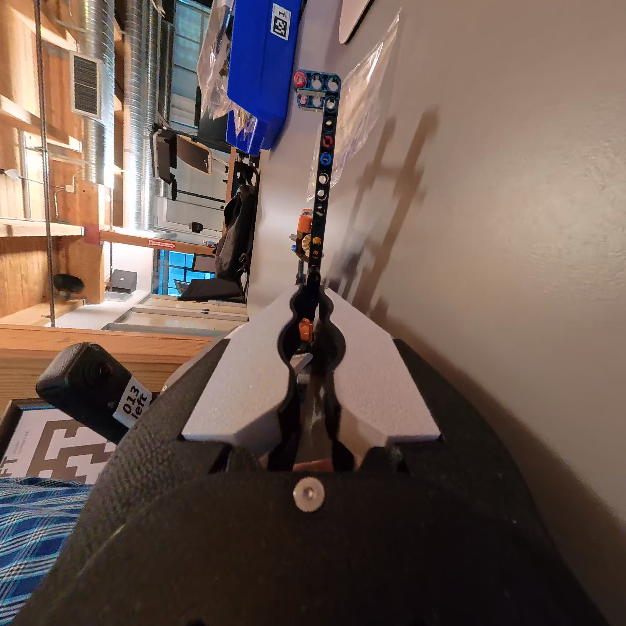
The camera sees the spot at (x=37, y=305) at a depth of 399 cm.
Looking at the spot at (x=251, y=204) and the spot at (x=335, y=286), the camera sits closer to the spot at (x=335, y=286).
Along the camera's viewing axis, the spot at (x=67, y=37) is 353 cm out.
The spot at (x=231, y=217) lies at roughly 92 cm from the camera.
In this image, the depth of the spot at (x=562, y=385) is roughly 7 cm.
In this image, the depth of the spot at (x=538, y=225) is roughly 8 cm.
